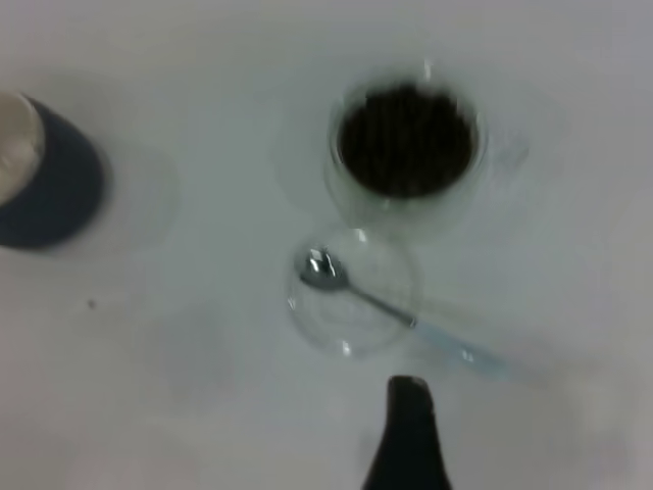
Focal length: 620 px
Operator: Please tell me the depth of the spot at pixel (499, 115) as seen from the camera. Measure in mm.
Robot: 435 millimeters
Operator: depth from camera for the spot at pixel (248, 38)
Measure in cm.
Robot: 46.6 centimeters
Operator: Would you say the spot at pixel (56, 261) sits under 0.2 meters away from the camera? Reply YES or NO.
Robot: NO
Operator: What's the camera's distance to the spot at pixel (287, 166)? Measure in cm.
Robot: 43.6 centimeters
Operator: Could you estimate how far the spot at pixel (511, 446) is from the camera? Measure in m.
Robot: 0.381 meters
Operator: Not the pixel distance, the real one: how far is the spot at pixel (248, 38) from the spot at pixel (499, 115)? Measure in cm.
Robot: 19.2 centimeters
